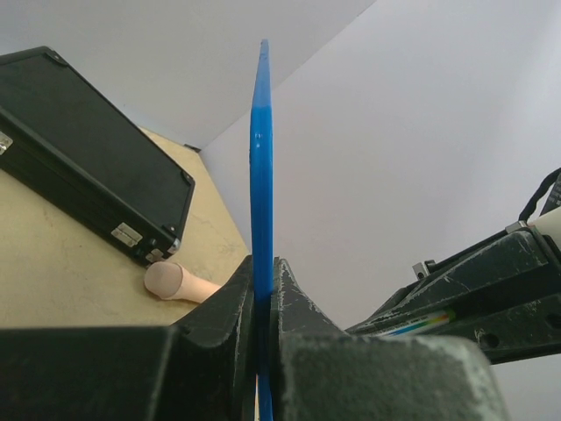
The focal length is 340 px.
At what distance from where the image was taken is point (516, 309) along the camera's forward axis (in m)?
0.182

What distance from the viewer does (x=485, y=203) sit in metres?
0.652

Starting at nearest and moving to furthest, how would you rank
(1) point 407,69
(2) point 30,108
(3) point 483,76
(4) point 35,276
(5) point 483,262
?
(5) point 483,262, (4) point 35,276, (2) point 30,108, (3) point 483,76, (1) point 407,69

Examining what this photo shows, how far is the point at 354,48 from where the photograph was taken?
2.647 feet

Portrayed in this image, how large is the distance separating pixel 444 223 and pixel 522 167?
0.172 metres

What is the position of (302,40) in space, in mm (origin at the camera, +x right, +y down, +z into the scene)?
(39, -400, 789)

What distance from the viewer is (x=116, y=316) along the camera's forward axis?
385 mm

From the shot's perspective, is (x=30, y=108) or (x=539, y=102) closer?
(x=30, y=108)

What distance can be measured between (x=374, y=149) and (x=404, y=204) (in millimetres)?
139

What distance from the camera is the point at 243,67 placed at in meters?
0.762

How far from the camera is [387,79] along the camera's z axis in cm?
76.4

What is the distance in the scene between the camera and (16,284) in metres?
0.316

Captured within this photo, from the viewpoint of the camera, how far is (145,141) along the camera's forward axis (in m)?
0.553

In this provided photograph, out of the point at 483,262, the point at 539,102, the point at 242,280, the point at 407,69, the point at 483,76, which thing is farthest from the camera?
the point at 407,69

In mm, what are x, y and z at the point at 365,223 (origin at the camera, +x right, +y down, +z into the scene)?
(171, 21, 736)

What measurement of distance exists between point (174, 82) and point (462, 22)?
0.619 m

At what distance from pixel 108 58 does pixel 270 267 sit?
2.085 ft

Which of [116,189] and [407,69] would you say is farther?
[407,69]

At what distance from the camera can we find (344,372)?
0.124 feet

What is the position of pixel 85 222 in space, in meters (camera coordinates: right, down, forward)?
(-0.248, 0.011, 0.419)

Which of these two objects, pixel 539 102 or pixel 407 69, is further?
pixel 407 69

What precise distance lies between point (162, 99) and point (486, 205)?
0.687m

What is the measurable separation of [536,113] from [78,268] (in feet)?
2.610
